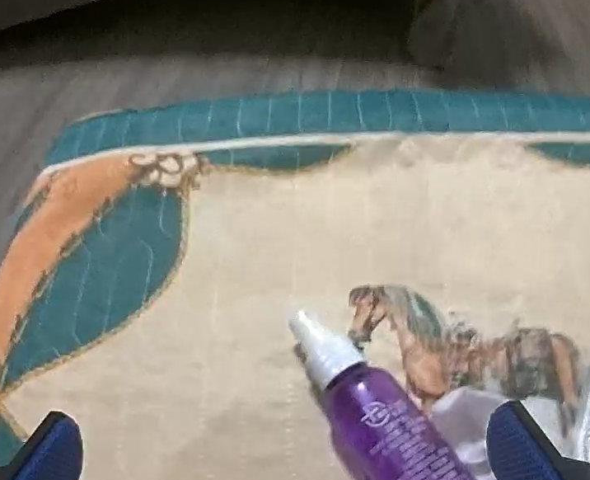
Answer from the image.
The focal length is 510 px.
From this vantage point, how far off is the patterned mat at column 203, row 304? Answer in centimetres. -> 25 centimetres
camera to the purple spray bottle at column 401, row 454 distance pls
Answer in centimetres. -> 17 centimetres
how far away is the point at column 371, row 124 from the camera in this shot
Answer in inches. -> 12 inches
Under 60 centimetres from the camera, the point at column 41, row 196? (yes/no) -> Yes
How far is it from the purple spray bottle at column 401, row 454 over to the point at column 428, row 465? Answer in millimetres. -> 11 millimetres
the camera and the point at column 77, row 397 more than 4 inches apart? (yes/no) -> Yes
